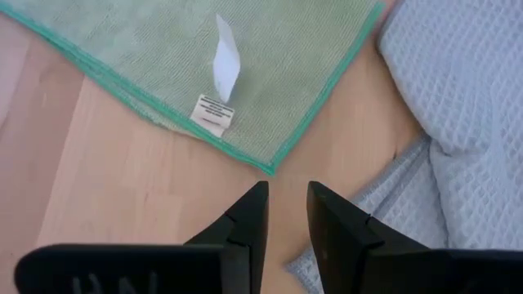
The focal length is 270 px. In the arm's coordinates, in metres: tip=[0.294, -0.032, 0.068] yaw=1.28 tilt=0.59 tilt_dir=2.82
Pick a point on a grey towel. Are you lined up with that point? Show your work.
Grey towel: pixel (466, 98)
Spot straight below the gripper: (276, 203)
Error right in the picture ≈ 0.128 m
Error up in the picture ≈ 0.068 m
Picture right, in the arm's axes = (cos(yaw), sin(yaw)) = (cos(1.28), sin(1.28)) = (0.287, 0.958)
Picture up, in the arm's axes = (-sin(yaw), cos(yaw)) = (-0.958, 0.287)
Move = error right · picture right + error up · picture up = 0.128 · (0.287, 0.958) + 0.068 · (-0.958, 0.287) = (-0.028, 0.142) m
Goal = tip + move = (0.294, -0.032) + (-0.028, 0.142) = (0.266, 0.110) m
Distance to move = √((-0.028)² + 0.142²) = 0.145 m
Lined up (within 0.02 m)? 0.145 ≥ 0.02, so no
